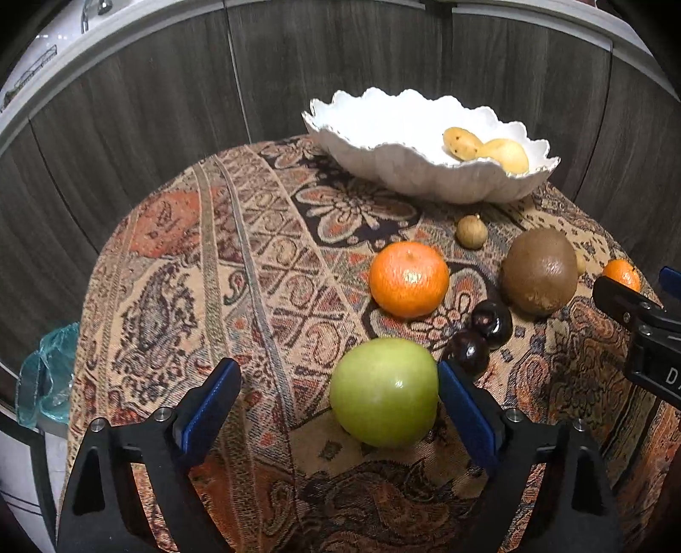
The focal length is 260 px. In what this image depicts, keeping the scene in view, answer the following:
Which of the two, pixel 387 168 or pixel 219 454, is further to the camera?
pixel 387 168

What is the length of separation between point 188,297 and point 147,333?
42mm

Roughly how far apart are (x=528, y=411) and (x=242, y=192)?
1.007 feet

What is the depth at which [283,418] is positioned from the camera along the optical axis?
0.12 meters

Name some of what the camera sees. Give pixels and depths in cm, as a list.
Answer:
- green apple (384, 392): 8.6 cm

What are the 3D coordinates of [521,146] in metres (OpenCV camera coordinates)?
(0.190, -0.146, 0.190)

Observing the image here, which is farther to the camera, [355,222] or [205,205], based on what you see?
[205,205]

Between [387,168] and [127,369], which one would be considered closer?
[127,369]

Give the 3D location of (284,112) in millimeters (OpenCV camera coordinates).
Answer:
(-95, -320, 392)

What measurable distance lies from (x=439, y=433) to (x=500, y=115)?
54.2 cm

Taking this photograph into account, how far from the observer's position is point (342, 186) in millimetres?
247

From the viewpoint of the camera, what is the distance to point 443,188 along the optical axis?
0.584 feet

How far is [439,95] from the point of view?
0.46m

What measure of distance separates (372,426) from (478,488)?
0.07 meters

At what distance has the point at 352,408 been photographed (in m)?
0.09

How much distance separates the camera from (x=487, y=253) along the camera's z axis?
0.599ft

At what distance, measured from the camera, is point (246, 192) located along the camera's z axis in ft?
0.83

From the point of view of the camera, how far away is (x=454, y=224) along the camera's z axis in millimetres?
205
